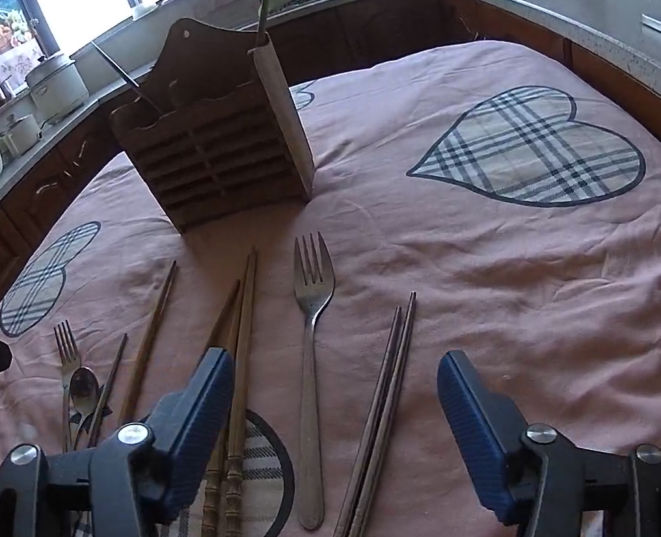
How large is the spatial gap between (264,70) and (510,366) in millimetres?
263

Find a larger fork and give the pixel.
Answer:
(313, 326)

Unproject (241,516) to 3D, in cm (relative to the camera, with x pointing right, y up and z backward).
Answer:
(-4.4, -12.2, -16.6)

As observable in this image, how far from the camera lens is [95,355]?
279mm

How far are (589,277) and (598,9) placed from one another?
519 millimetres

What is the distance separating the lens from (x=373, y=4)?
3.775ft

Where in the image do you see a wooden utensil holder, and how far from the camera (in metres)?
[222,157], 0.318 metres

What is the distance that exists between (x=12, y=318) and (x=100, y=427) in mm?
275

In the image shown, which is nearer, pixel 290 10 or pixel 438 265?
pixel 438 265

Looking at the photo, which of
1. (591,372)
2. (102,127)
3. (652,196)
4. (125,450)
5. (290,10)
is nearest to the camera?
(125,450)

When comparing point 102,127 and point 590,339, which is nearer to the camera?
point 590,339

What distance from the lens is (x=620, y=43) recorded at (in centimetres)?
29.8

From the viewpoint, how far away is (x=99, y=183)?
0.606 metres

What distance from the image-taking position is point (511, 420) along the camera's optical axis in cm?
7.9

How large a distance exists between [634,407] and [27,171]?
1492mm

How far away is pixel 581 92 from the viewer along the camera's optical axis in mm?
326

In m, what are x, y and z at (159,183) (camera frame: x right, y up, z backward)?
(-0.156, 0.077, -0.336)

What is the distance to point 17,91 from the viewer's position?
154.0 cm

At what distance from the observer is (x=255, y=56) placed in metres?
0.265
